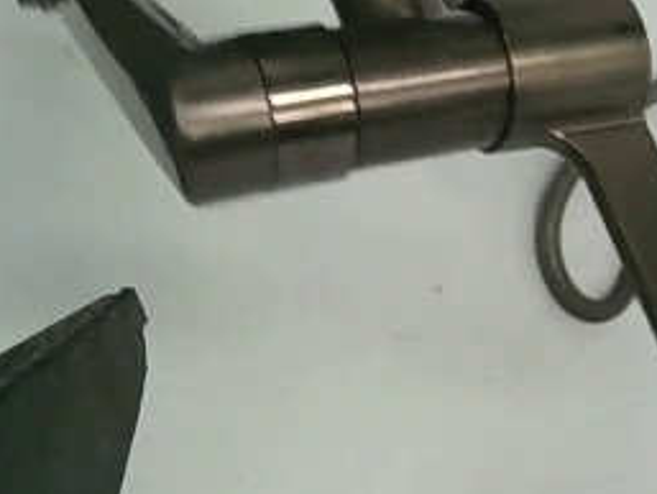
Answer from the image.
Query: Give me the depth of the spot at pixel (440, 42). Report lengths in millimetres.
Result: 160
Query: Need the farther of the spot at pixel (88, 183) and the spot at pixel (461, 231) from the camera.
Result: spot at pixel (461, 231)
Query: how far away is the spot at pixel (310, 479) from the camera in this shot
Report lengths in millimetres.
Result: 450
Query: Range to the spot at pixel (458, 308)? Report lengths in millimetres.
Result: 514
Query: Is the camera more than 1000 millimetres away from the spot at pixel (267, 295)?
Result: No.
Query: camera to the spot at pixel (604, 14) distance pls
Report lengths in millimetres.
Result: 166
